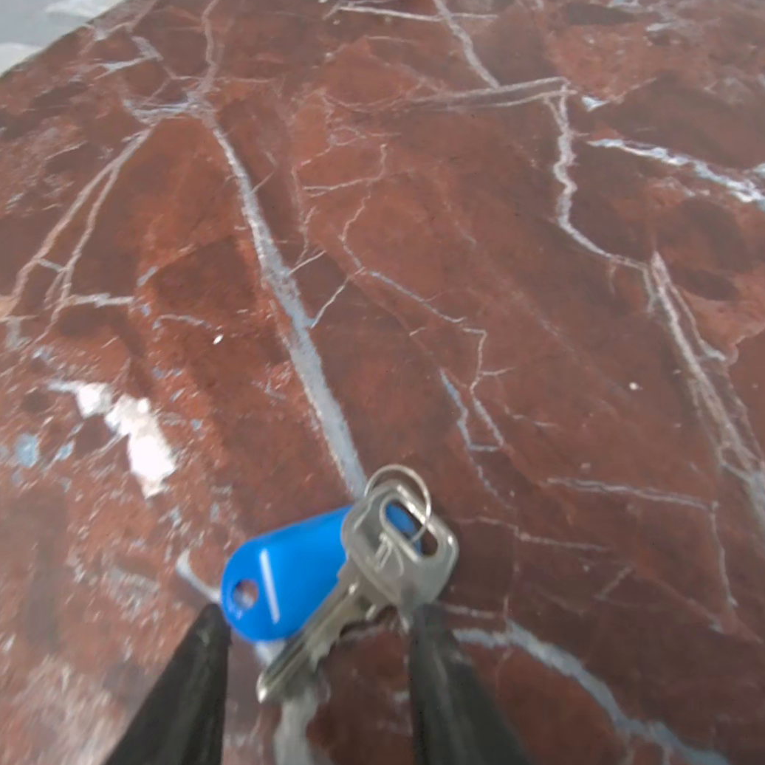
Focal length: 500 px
Looking at the gripper, is the keys at (380, 569) off to its left or its right? Answer in a sentence. Answer: For the keys at (380, 569), it's right.
